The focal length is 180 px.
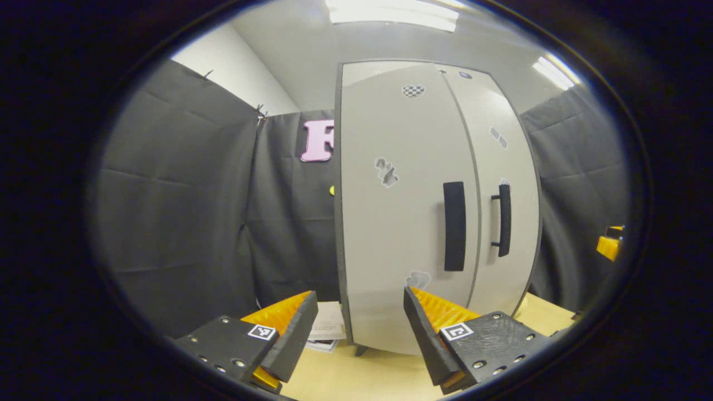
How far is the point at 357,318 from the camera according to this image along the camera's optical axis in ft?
1.033

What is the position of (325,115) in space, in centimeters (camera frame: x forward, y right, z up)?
(115.7, -22.2, 74.1)

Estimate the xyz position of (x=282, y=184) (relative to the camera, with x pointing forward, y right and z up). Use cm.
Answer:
(100.0, -43.7, 13.4)

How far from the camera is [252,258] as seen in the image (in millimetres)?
874

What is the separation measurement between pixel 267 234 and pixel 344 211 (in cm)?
76.0

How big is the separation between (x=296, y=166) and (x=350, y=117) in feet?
2.428

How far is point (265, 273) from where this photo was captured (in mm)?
873

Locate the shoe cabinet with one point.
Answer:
(390,211)

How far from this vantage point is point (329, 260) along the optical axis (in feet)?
3.084

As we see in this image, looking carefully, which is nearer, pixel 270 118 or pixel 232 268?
pixel 232 268

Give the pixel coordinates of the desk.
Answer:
(356,379)

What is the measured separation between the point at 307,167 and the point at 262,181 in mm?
301

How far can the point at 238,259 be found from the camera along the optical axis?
29.83 inches

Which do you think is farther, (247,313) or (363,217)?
(247,313)

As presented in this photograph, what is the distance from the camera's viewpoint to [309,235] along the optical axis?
37.57 inches

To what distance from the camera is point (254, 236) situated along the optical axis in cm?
90.2

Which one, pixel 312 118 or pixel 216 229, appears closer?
pixel 216 229

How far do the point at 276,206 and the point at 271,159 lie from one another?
0.356 m

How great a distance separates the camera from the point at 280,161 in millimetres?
1033

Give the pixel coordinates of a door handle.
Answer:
(454, 225)
